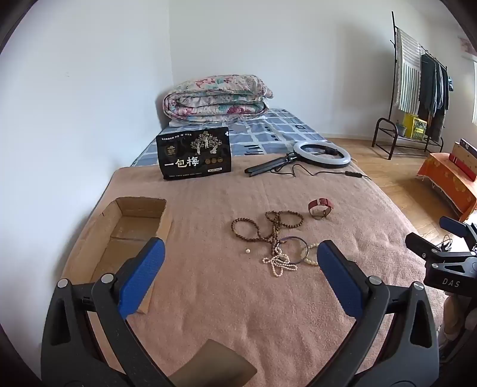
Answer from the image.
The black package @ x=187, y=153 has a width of 15.1 centimeters.
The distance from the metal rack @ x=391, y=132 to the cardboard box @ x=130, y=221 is 232.8 centimeters.
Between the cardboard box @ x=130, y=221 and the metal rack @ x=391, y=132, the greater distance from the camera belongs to the metal rack.
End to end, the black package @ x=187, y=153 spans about 23.5 centimeters.
